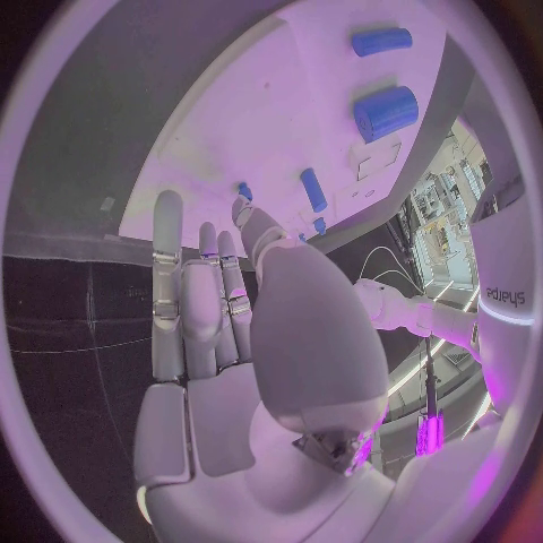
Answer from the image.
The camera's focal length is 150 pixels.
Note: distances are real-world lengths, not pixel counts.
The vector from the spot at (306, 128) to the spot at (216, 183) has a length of 9.6 centimeters.
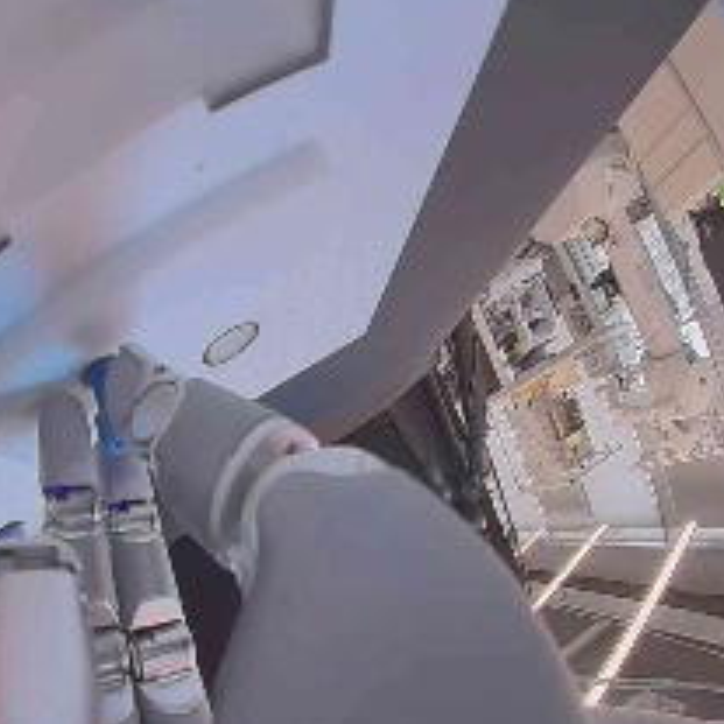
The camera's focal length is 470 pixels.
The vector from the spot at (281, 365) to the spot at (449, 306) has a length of 18.8 centimeters.
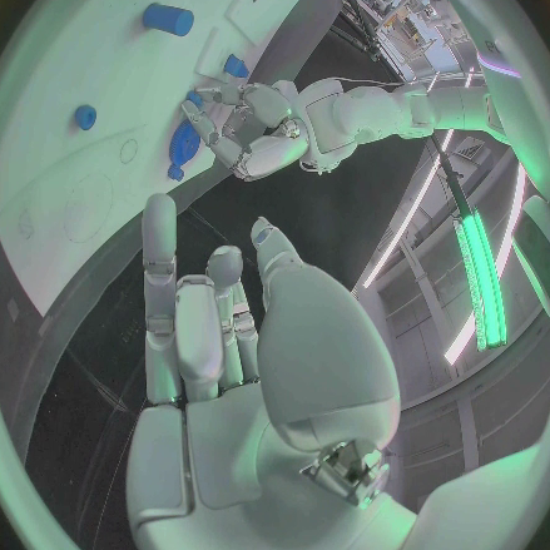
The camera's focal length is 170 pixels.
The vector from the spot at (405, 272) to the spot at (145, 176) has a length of 315.7 centimeters.
